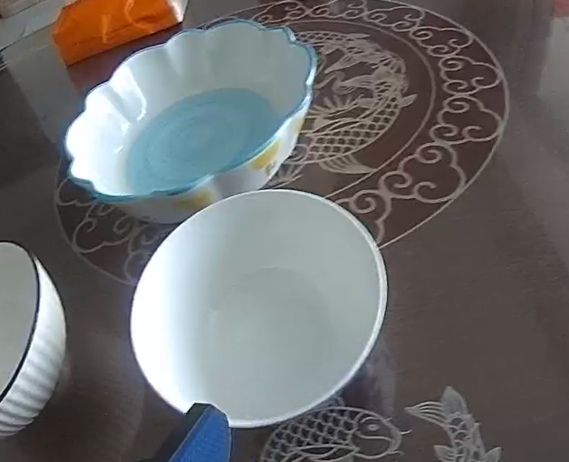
farther from camera: the orange tissue pack at 120,10 than the scalloped bowl at 193,121?
Yes
Do you think the point at 105,146 or the point at 180,197 is closer to the camera?
The point at 180,197
How far is the plain white bowl at 259,307 away from the orange tissue pack at 120,10?
392 mm
How far does the plain white bowl at 259,307 lie from the point of view of this shot?
244 mm
Work out how far the point at 350,220 is from the camera's viewpoint.
218 mm
